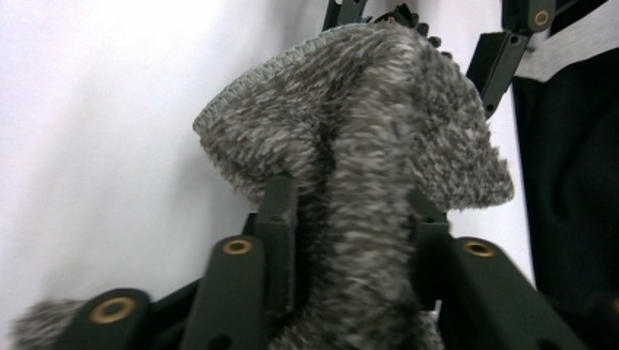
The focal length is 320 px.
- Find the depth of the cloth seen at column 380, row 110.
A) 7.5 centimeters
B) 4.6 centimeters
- A) 7.5 centimeters
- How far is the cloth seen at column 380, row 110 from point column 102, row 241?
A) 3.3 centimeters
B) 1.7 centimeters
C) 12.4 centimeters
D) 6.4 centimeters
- C) 12.4 centimeters
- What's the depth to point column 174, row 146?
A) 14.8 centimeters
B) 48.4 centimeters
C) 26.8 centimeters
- A) 14.8 centimeters
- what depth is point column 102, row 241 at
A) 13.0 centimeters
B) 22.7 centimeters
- A) 13.0 centimeters
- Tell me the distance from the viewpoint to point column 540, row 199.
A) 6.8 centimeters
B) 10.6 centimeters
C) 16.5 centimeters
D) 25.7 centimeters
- D) 25.7 centimeters
